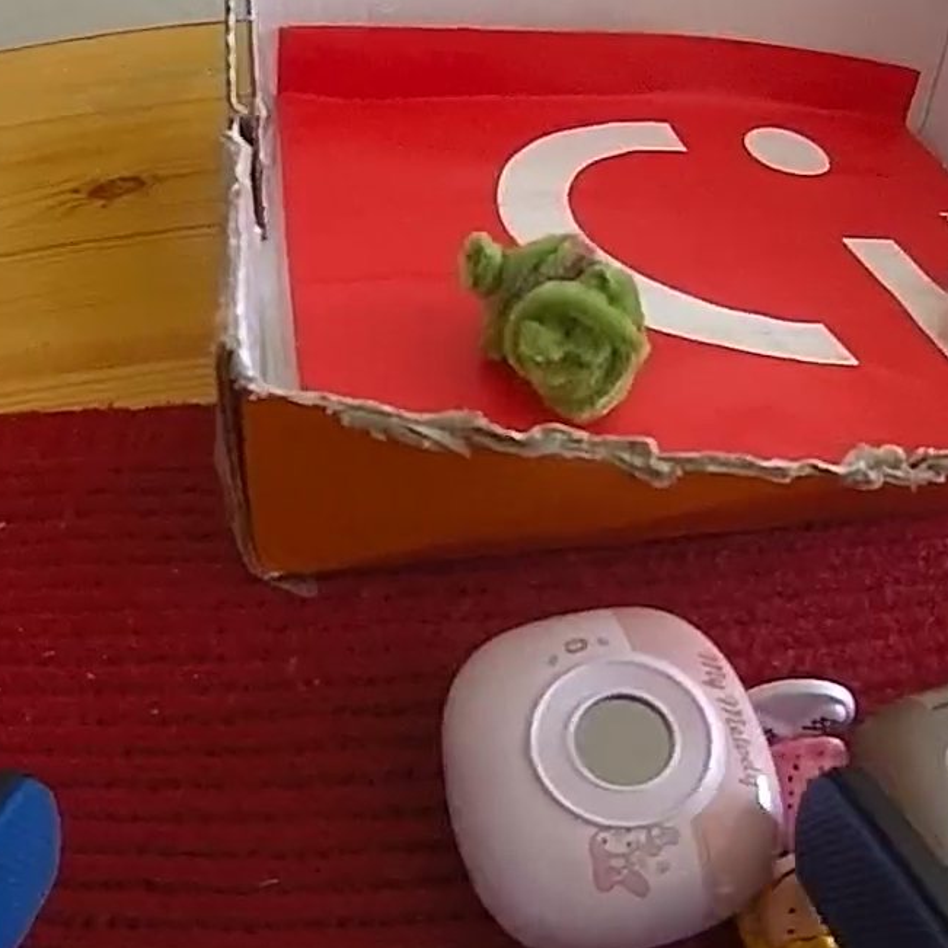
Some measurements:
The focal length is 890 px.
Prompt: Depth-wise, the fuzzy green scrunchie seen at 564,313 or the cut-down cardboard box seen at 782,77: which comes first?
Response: The fuzzy green scrunchie is nearer.

